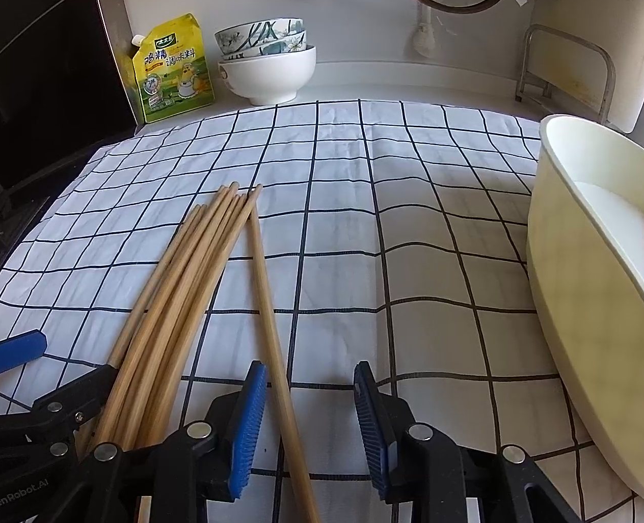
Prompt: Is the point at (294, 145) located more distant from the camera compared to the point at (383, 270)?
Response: Yes.

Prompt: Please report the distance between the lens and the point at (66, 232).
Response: 23.4 centimetres.

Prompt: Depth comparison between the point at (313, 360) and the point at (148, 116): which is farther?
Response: The point at (148, 116).

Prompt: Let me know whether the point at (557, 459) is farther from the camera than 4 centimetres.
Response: Yes.

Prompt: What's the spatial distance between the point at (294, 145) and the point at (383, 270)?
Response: 17.8 centimetres.

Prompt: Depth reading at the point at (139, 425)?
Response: 10.7 centimetres.

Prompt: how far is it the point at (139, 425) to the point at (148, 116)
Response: 51.1 centimetres.

